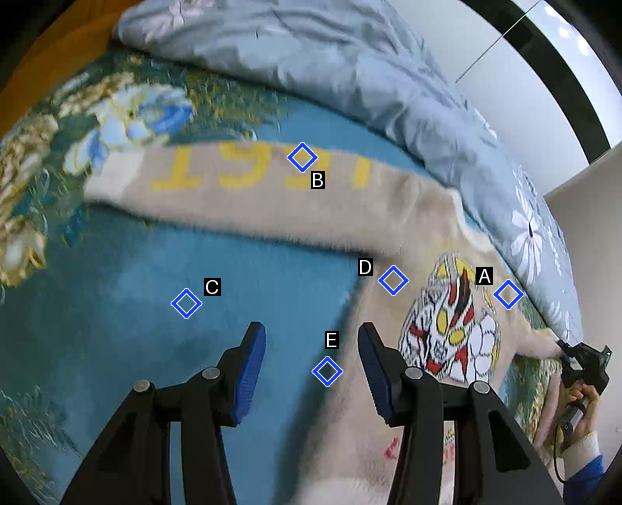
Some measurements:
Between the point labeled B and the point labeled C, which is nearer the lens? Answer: the point labeled C
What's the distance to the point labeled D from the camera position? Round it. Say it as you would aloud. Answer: ten inches
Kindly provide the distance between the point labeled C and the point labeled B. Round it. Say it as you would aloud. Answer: eight inches
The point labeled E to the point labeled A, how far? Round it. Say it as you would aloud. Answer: sixteen inches
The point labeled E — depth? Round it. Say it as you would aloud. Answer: eight inches
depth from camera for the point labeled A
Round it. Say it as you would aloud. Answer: fourteen inches
